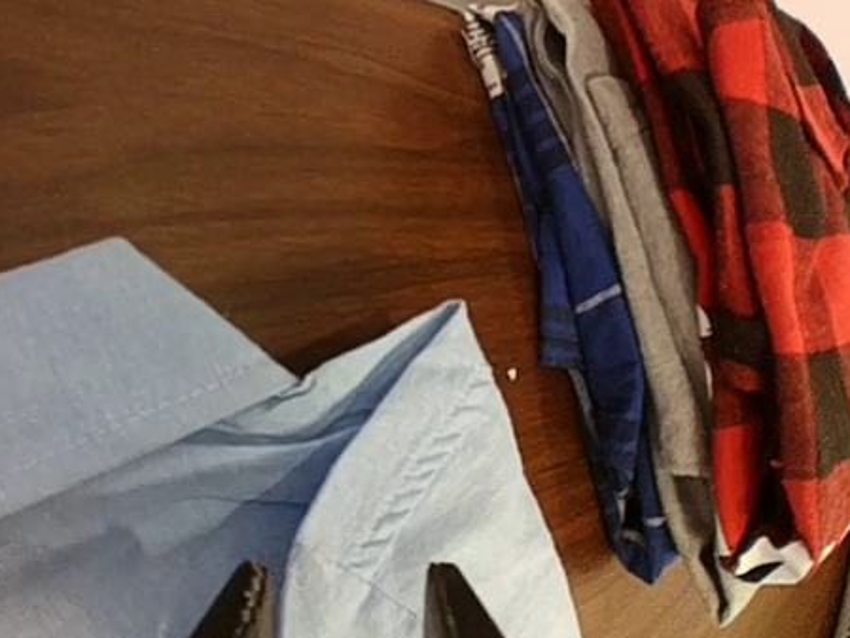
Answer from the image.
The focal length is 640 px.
- Which vertical edge of the picture, left or right, is furthest from the plaid shirt at 756,124?
- left
- Scanning this image right to left, as in Arabic, would you reach the grey garment at 597,110 before or after the centre?
- before
- After a quarter turn to the left, which edge would the grey garment at 597,110 be closer to, the top or bottom?
- top
- Taking min over x of the image's centre point and the plaid shirt at 756,124, which would be picked, the centre or the object?
- the centre
